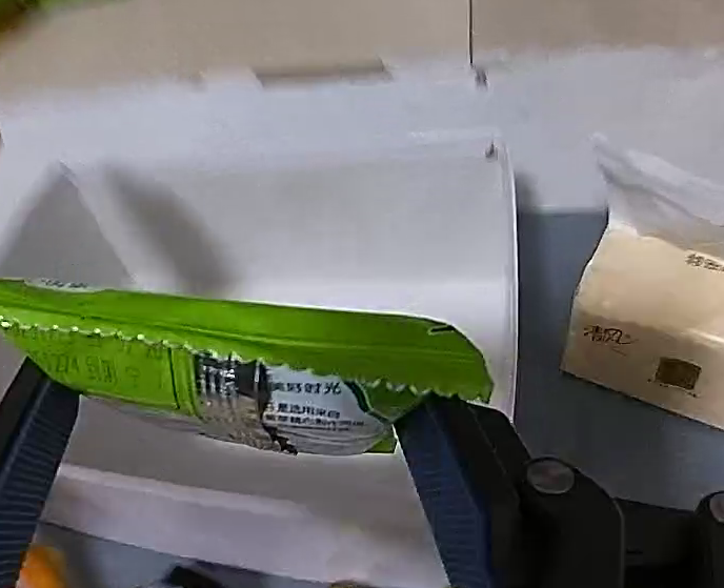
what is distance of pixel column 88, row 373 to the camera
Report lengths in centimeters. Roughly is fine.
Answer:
Approximately 10 cm.
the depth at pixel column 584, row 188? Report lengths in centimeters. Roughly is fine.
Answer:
Roughly 42 cm.
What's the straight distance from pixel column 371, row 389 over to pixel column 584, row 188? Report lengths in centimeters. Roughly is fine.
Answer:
About 37 cm, straight-line.
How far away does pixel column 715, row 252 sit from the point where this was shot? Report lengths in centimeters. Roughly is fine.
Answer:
That's 27 cm.
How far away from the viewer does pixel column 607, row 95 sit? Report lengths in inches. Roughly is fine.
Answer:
Somewhere near 14 in.
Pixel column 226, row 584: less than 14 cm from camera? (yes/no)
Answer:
no
